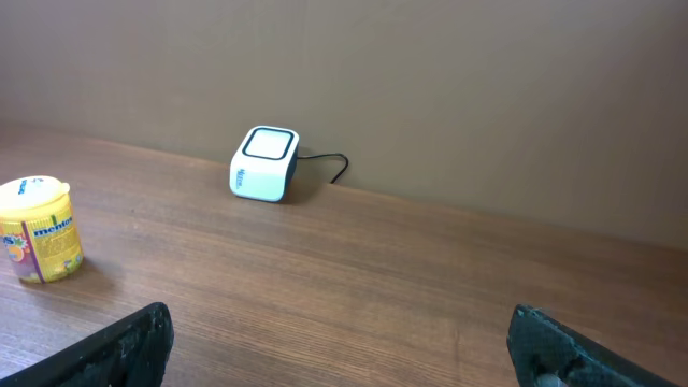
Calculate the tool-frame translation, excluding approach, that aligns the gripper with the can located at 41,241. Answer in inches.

11.1 inches left; 4.1 inches down

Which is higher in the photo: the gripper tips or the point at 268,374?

the gripper tips

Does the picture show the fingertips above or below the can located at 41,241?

below

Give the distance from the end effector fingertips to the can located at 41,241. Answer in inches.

14.2 inches

